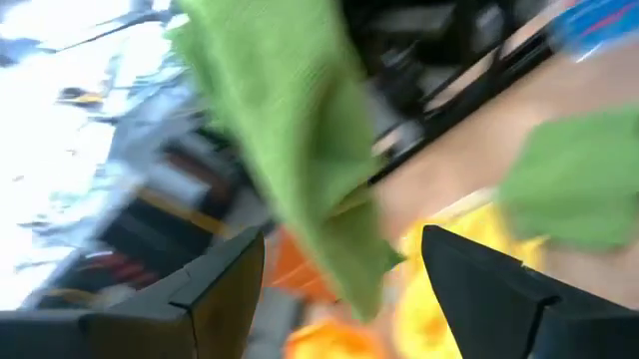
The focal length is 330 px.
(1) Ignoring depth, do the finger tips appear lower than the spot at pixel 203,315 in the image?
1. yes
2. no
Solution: 2.
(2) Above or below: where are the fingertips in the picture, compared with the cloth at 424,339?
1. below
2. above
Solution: 2.
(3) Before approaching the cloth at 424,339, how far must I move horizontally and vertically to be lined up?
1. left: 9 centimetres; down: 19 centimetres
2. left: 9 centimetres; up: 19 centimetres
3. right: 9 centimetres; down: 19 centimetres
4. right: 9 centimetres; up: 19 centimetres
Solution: 3.
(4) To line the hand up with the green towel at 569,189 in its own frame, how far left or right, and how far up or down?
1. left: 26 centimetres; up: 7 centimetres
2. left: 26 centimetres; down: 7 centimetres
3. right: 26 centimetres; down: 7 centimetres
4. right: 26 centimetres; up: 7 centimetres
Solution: 3.
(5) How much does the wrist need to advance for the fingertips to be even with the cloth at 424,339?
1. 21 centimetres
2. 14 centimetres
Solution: 2.
